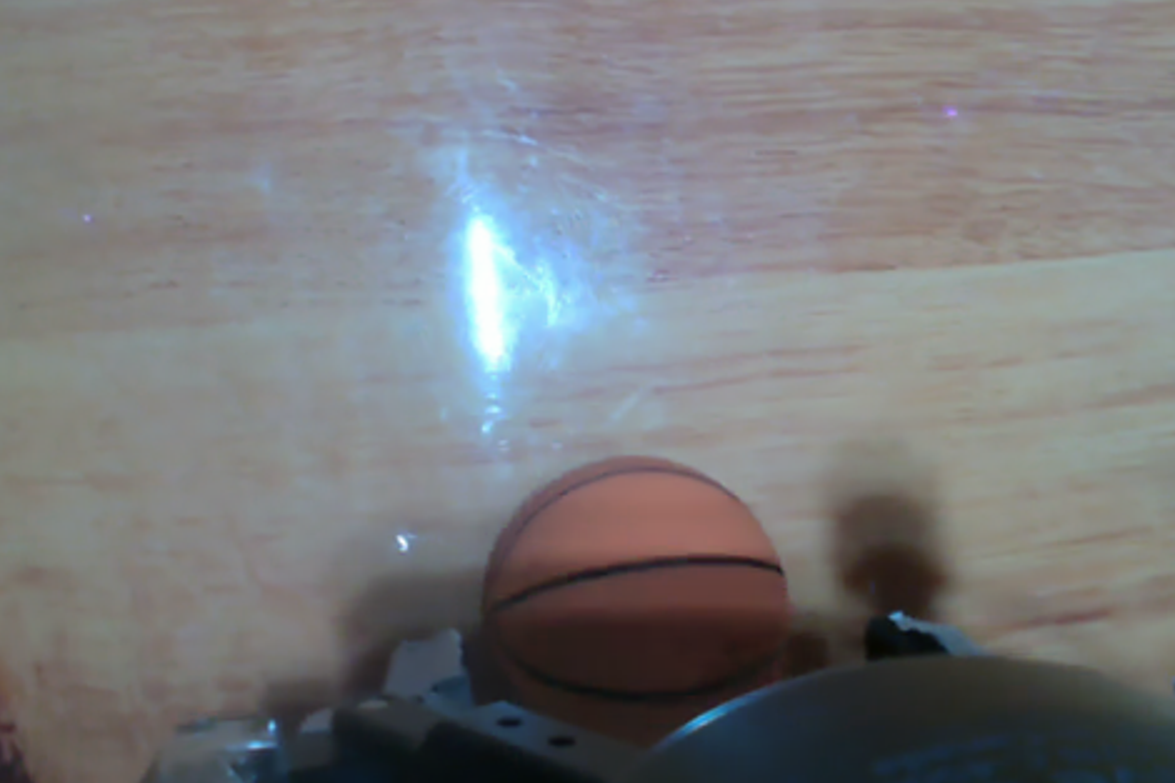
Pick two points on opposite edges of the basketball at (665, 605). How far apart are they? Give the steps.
True size ≈ 5.9 cm
Edges: (491, 557), (785, 639)
Apparent size = √((785 − 491)² + (639 − 557)²) = 305 px
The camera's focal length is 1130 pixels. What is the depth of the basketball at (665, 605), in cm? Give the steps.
Distance from the camera = focal length × true size / apparent size = 1130 × 5.9 / 305 = 21.9 cm
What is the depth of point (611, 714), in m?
0.21
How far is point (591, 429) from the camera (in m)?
0.27
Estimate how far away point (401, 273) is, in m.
0.27
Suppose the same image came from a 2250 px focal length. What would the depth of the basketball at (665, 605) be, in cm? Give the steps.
Distance from the camera = focal length × true size / apparent size = 2250 × 5.9 / 305 = 43.5 cm
